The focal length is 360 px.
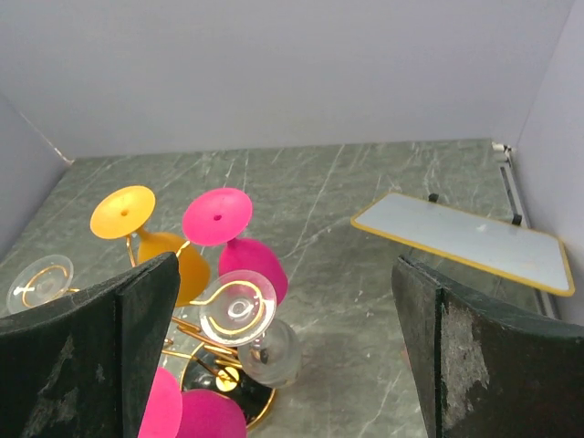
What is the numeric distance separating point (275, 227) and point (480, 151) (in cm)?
47.4

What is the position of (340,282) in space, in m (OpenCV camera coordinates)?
(0.075, 0.118, 0.640)

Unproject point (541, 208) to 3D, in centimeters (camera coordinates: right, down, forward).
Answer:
(44.0, -1.4, 64.3)

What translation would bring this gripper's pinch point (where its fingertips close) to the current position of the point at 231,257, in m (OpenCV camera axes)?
(-0.075, 0.031, 0.266)

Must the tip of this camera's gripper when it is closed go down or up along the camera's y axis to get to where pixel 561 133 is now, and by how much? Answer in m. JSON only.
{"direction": "up", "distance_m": 0.151}

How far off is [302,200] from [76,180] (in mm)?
646

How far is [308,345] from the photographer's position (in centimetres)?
58.2

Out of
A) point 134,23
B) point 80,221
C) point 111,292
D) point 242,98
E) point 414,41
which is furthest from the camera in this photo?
point 80,221

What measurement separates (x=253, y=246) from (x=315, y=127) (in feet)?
1.567

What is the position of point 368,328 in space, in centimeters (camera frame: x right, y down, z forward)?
(11.3, 18.1, 58.2)

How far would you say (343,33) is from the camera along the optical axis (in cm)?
64.4

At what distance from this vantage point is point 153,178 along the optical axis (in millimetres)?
912

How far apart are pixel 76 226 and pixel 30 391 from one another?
36.37 inches

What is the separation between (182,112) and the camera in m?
0.850

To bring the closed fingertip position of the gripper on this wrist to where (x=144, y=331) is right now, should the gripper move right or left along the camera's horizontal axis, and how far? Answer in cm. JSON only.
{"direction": "left", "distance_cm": 4.8}

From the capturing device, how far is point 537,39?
0.601 meters

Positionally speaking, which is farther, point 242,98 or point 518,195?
point 242,98

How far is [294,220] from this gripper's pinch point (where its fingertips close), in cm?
59.7

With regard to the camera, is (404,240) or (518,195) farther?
(518,195)

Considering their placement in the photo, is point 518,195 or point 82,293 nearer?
point 82,293

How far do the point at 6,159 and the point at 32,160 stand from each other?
0.221 ft

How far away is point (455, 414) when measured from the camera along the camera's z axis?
0.090 m

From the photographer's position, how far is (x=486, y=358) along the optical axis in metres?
0.075

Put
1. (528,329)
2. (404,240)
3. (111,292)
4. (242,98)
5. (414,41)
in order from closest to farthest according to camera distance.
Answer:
(528,329) → (111,292) → (404,240) → (414,41) → (242,98)

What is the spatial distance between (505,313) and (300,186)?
2.381 ft

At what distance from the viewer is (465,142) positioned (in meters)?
0.795

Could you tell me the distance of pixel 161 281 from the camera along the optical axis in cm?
13.2
